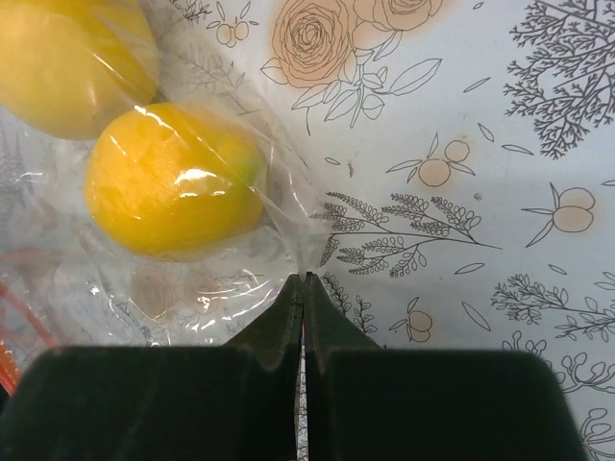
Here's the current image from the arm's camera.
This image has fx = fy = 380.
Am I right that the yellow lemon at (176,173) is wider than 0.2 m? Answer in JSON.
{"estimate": false}

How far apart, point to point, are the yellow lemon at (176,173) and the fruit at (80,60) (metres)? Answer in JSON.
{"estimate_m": 0.073}

